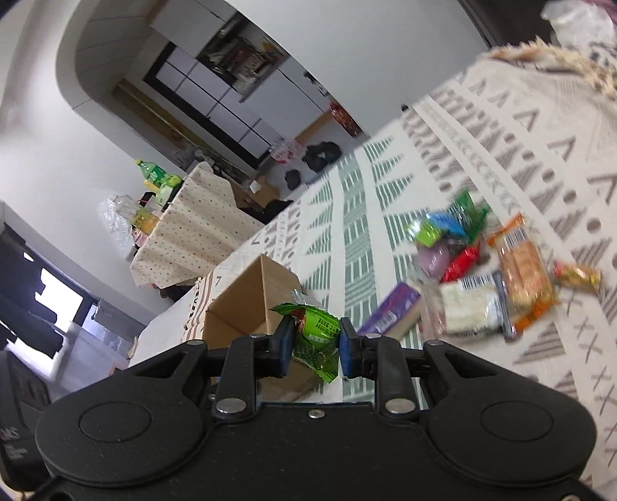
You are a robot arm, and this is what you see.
which one is more distant the point at (482,161) or the point at (134,179) Looks like the point at (134,179).
I want to know how far the point at (195,253) is from the camera. Roughly 40.8 inches from the viewpoint.
For this image, is the camera closer to the point at (486,323) or not, when compared with the point at (238,308)? (yes/no) yes
Now find how far the point at (521,167) is from the point at (402,295). The distance is about 8.7 inches.
Depth estimate for the point at (521,167), please. That's 10.9 inches.
